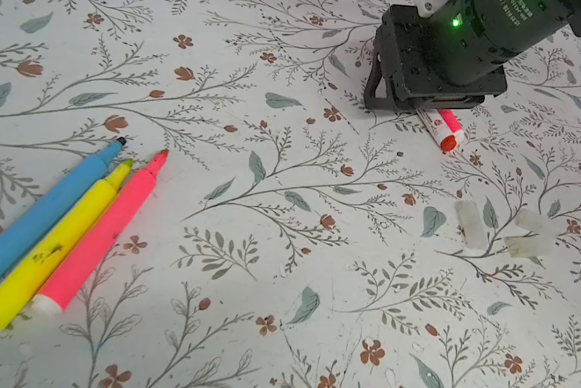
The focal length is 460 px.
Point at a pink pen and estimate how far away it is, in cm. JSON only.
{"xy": [73, 270], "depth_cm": 25.0}
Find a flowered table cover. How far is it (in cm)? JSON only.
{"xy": [293, 316], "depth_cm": 29.0}
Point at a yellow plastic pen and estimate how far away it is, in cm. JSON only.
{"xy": [28, 276], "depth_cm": 24.0}
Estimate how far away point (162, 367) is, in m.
0.250
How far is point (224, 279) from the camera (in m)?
0.289
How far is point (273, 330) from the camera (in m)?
0.281
